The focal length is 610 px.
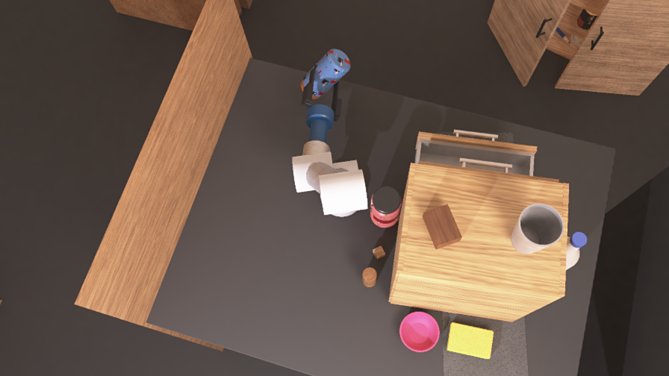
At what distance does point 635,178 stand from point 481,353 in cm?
148.8

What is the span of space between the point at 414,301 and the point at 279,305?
34.3cm

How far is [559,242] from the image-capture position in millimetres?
1154

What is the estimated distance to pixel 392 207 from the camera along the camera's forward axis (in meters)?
1.46

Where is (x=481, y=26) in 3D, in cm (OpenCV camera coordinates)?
(68.4, -75.0, 281.1)

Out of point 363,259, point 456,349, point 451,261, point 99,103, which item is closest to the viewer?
point 451,261

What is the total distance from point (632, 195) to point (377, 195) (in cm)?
90.2

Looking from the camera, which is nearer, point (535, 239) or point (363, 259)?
point (535, 239)

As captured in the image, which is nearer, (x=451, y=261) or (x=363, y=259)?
(x=451, y=261)

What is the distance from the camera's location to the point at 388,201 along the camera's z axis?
1.47 meters

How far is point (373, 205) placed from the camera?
4.827ft

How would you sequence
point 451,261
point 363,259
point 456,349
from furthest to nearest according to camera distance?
point 363,259 > point 456,349 > point 451,261

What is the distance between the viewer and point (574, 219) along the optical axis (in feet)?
5.15

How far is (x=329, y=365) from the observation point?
1.48 metres

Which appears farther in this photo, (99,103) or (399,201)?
(99,103)

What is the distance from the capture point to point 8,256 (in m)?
2.55

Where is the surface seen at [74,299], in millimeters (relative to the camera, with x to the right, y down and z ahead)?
(-1064, 456, 2478)

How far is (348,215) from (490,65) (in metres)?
1.47

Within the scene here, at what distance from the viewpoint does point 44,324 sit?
96.45 inches

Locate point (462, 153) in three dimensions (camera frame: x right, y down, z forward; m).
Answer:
(0.316, -0.086, 1.494)

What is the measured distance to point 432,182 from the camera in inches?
47.40

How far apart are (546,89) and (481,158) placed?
53.88 inches

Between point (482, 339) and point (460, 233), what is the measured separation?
17.29 inches
